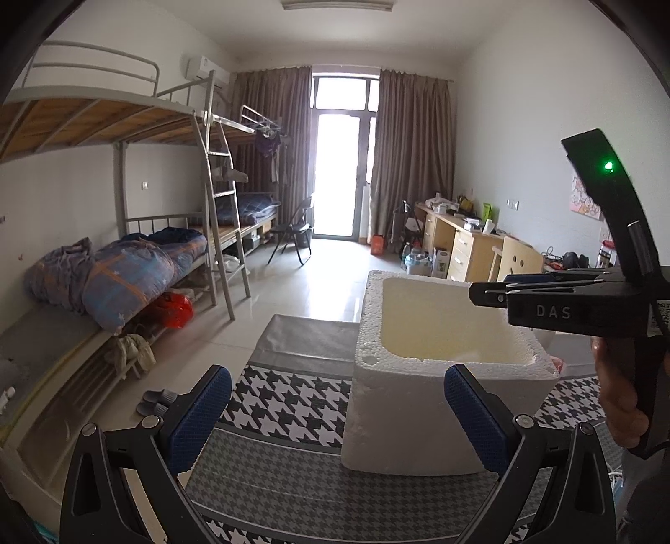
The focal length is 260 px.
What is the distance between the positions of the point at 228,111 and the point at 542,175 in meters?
4.066

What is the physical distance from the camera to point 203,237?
1603mm

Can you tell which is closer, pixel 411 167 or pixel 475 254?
pixel 475 254

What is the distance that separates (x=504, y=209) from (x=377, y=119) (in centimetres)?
216.8

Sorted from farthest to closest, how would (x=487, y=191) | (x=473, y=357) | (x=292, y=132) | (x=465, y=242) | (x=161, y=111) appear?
(x=292, y=132) > (x=487, y=191) > (x=465, y=242) > (x=161, y=111) > (x=473, y=357)

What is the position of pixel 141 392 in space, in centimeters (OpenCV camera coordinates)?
(-105.5, 54.3, 101.4)

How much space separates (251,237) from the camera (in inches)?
113.06

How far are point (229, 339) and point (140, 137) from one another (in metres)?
1.885

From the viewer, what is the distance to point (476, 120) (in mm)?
2265

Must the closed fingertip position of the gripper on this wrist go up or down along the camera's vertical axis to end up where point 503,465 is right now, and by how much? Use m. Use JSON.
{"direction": "down", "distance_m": 0.018}

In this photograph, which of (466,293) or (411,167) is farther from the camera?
(411,167)

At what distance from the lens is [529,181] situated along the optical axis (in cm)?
152.0

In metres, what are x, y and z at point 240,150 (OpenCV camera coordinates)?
(-1.420, -2.078, 3.215)

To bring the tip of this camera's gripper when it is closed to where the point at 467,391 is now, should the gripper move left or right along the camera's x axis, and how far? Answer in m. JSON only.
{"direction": "right", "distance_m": 0.051}

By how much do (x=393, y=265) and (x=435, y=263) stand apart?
26.23 inches

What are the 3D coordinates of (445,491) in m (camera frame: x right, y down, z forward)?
(0.115, 0.213, 0.195)

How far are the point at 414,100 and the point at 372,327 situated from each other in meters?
3.917

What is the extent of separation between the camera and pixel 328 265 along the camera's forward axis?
9.453 feet

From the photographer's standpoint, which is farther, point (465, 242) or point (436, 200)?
point (436, 200)

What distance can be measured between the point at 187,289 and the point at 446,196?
3.438 metres

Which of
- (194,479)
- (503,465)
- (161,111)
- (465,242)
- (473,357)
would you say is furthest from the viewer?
(465,242)

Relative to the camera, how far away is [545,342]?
0.296m

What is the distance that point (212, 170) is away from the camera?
1606 mm

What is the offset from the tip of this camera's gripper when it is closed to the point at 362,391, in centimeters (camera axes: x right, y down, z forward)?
(1.7, 3.4, 3.9)

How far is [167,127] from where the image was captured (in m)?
1.335

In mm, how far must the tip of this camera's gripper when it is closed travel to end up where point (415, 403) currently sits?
79

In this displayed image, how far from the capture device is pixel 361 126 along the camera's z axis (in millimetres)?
3159
